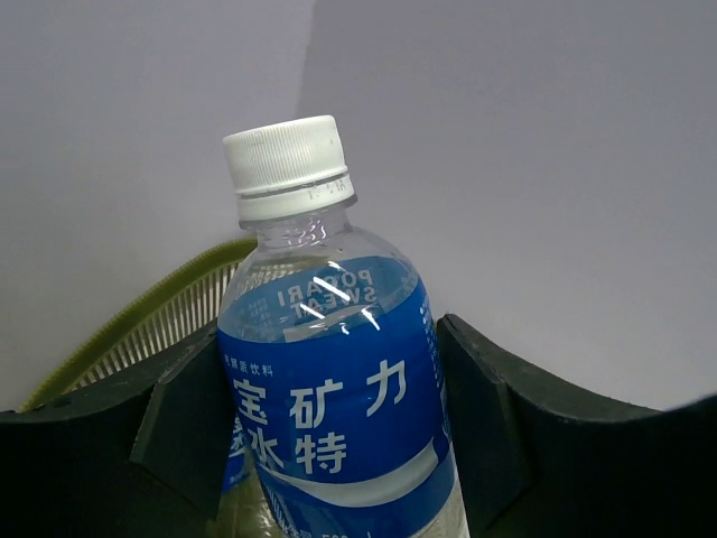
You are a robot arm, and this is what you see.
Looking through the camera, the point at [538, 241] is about 52 cm away.
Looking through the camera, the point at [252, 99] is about 50 cm away.
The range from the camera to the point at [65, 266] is 40 cm.
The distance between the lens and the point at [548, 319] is 57 cm.
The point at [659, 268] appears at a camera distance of 47 cm.
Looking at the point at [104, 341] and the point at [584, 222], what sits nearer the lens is the point at [104, 341].
